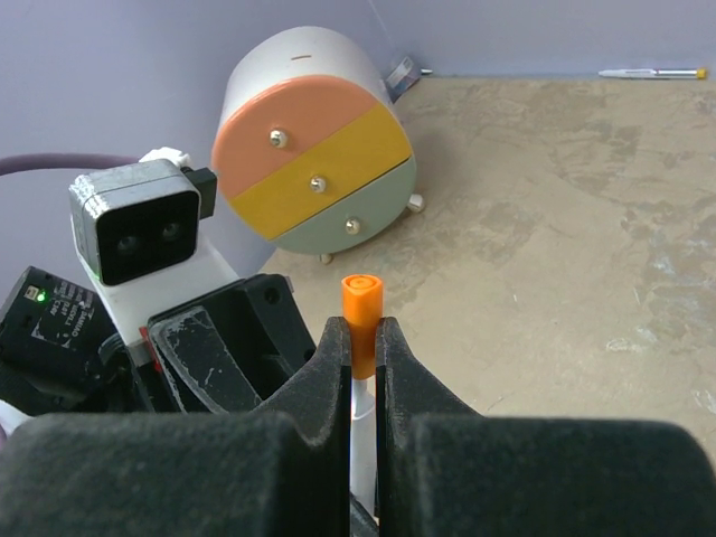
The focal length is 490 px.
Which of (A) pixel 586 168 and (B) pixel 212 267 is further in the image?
(A) pixel 586 168

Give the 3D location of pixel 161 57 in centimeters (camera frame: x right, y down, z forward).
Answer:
(-26.5, -28.5, 65.9)

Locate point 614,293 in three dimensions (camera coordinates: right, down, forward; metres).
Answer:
(0.242, 0.024, 0.447)

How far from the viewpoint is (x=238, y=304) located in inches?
8.33

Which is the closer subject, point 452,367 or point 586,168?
point 452,367

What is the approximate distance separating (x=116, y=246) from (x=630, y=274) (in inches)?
17.24

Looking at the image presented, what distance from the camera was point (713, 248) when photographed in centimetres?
41.9

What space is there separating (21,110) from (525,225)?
611mm

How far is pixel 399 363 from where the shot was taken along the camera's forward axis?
0.10m

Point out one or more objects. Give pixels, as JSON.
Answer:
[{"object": "white pen", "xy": [361, 420]}]

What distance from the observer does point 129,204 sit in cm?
17.6

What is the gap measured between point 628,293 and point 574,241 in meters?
0.09

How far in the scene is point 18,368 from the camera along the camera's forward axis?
22.9 centimetres

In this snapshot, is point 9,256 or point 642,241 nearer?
point 642,241

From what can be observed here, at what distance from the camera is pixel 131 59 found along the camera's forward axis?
2.096 feet

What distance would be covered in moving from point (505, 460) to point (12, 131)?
0.72m

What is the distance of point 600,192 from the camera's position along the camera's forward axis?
519 mm

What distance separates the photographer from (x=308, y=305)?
26.75 inches
